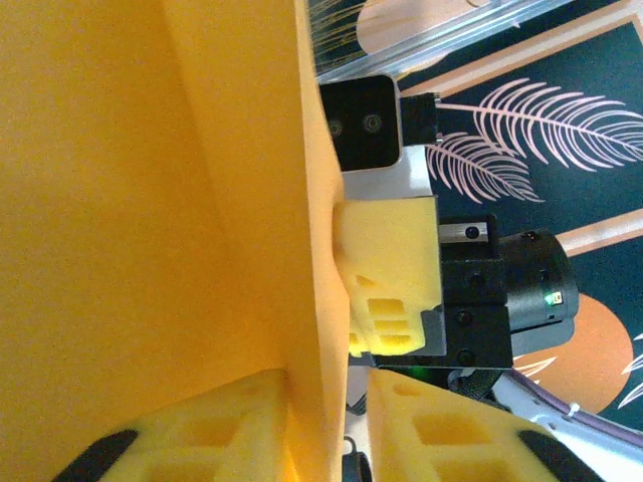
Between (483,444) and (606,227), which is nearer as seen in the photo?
(483,444)

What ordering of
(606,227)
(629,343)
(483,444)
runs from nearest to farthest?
1. (483,444)
2. (629,343)
3. (606,227)

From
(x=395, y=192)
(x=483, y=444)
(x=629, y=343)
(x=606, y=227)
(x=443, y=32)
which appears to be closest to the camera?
(x=483, y=444)

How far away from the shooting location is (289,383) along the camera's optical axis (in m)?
0.09

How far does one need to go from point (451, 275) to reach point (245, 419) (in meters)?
0.12

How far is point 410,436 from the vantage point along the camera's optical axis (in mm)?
63

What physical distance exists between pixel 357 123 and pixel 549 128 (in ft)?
2.14

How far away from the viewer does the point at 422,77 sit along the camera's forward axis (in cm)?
76.0

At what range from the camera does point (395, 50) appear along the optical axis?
0.74 metres

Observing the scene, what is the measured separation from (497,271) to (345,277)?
0.09 m

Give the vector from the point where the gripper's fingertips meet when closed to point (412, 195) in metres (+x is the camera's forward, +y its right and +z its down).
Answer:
(0.102, 0.044, -0.058)

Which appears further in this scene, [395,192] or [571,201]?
[571,201]

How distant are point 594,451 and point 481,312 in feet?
0.65

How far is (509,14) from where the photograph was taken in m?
0.69

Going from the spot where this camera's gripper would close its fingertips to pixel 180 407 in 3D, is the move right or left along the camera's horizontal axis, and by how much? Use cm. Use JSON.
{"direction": "left", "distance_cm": 2.7}

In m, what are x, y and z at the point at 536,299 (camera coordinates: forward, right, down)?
(0.222, 0.122, 0.032)

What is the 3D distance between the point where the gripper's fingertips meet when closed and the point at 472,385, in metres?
0.20

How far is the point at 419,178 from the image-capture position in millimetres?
193

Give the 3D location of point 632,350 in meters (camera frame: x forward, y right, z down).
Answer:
(0.602, 0.478, 0.165)

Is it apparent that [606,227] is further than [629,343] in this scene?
Yes

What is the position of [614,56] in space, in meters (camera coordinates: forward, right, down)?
(0.664, 0.497, -0.315)

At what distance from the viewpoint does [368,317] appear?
12.0 cm

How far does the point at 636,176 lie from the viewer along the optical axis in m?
0.65

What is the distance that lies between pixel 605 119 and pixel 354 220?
0.76 metres

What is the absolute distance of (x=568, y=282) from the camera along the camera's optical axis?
21.9cm

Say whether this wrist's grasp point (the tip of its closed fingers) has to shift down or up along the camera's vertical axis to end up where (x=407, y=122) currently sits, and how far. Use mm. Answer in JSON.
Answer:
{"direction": "up", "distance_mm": 89}

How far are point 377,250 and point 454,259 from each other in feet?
0.27
